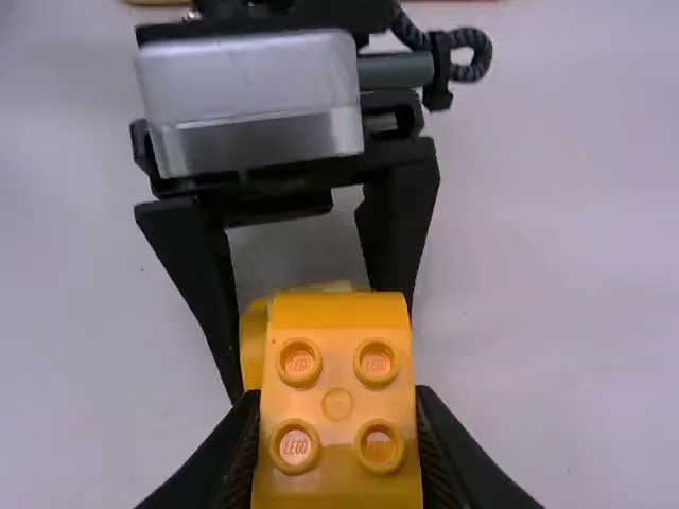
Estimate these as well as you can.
What is the depth value of the spot at pixel (102, 261) in inches?
8.1
Measure the straight-line distance from the spot at pixel (226, 122) to the spot at pixel (63, 71). Give it in inches.
12.0
Need depth of the spot at pixel (63, 71) from the camera. Give it in inches.
11.9
Okay, the spot at pixel (63, 135) versus the spot at pixel (616, 398): which one's closer to the camera?
spot at pixel (616, 398)
Depth estimate for the spot at pixel (226, 122), please. Give it in inches.
3.3
Has the spot at pixel (20, 97) got more than 8 inches of space between it and the camera? Write 1 for yes and 0 for no.
1
What's the depth to the spot at pixel (224, 224) in inches?
6.2
